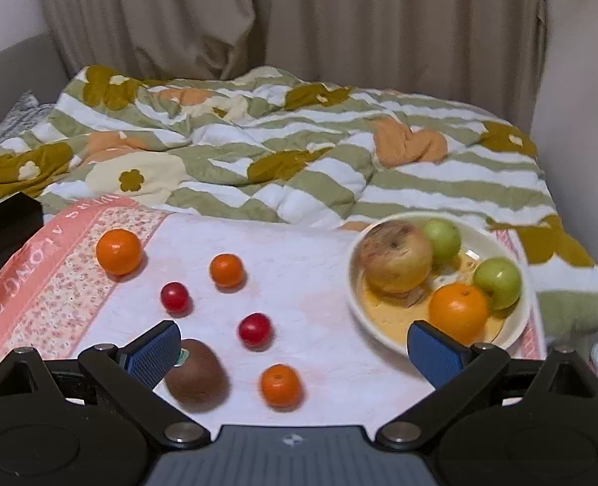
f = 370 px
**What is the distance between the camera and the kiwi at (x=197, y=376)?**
28.0 cm

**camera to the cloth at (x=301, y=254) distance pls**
43.0 cm

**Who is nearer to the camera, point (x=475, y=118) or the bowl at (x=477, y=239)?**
the bowl at (x=477, y=239)

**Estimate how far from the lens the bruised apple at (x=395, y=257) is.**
33.8 cm

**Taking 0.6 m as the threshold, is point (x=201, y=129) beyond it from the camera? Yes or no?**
yes

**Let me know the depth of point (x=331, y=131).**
102.9 cm

